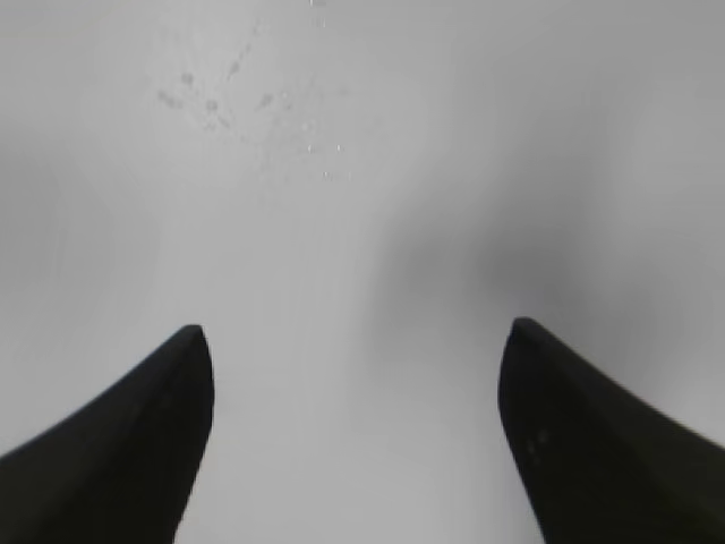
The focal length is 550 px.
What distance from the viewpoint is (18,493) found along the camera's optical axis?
6.4 cm

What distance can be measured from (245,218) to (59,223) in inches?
3.74

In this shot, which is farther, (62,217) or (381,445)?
(381,445)

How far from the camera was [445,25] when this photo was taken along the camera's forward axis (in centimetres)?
26.6

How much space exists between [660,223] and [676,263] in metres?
0.02

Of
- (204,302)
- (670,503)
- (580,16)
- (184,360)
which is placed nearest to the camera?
(670,503)

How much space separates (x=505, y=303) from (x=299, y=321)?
11.2 cm

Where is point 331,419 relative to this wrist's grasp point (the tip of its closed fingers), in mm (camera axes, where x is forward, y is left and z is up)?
(196, 18, -70)

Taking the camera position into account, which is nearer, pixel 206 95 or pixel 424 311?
pixel 206 95

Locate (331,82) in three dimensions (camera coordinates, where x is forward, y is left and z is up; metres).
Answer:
(0.272, 0.016, 0.083)

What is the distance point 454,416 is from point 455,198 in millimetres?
125

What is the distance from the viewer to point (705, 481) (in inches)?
2.61

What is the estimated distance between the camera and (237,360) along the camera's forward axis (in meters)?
0.31

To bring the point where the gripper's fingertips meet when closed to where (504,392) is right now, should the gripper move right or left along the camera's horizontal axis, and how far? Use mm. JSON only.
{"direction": "right", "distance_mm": 31}

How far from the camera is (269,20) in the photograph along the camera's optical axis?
0.27 metres

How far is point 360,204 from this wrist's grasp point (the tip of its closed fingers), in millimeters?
173

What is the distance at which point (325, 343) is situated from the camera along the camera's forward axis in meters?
0.30

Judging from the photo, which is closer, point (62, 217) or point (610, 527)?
point (610, 527)

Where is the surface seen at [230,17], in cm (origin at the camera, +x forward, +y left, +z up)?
(26.5, 6.4, 11.1)

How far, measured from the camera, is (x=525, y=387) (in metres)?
0.11

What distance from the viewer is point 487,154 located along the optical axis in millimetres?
281

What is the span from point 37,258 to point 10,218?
24mm

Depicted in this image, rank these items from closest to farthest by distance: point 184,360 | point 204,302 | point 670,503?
point 670,503
point 184,360
point 204,302

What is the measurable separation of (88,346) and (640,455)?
0.978 feet

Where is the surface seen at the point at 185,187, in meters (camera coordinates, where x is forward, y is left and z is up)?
(0.284, 0.091, 0.033)

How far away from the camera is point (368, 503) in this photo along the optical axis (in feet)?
1.09

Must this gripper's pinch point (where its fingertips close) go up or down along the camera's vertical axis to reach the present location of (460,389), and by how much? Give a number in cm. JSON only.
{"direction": "down", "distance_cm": 5.2}
